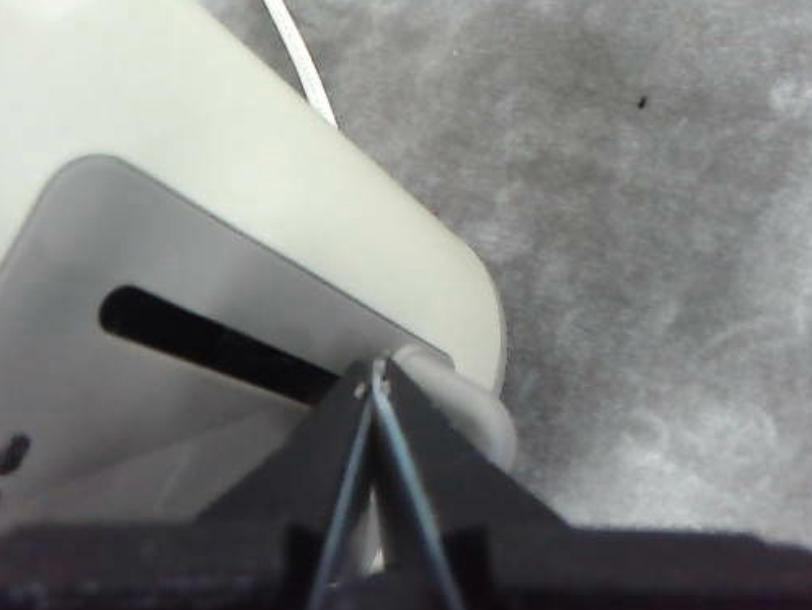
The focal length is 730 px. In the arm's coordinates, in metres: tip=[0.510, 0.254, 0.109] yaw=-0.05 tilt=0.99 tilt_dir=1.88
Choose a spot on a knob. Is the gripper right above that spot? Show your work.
Knob: pixel (473, 415)
Spot straight below the gripper: (529, 504)
Gap right in the picture: about 0.006 m (as if seen from straight overhead; perspective puts the point's pixel left of the landing spot)
Gap up in the picture: about 0.007 m
Picture right, in the arm's axes = (cos(yaw), sin(yaw)) = (cos(-0.05), sin(-0.05)) = (0.999, -0.050)
Picture up, in the arm's axes = (-sin(yaw), cos(yaw)) = (0.050, 0.999)
Move = gap right * picture right + gap up * picture up = 0.006 * (0.999, -0.050) + 0.007 * (0.050, 0.999) = (0.006, 0.007) m
Target = tip + move = (0.510, 0.254) + (0.006, 0.007) = (0.516, 0.261) m
Distance to move = sqrt(0.006^2 + 0.007^2) = 0.009 m
Lined up (within 0.02 m)? 0.009 < 0.02, so yes
